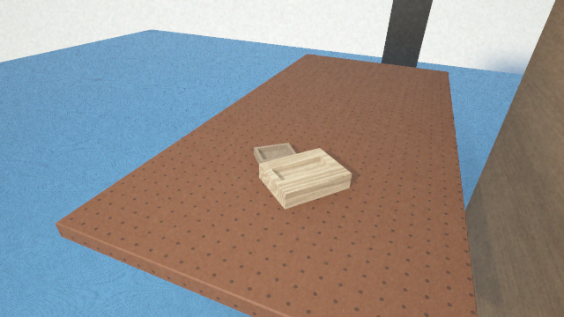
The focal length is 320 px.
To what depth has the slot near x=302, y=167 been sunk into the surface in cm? 1.1
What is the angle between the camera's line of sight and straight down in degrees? 58
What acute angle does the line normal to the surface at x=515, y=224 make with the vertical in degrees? 90
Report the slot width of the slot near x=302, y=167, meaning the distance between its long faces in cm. 3.8
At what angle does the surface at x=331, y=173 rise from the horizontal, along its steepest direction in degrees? 0
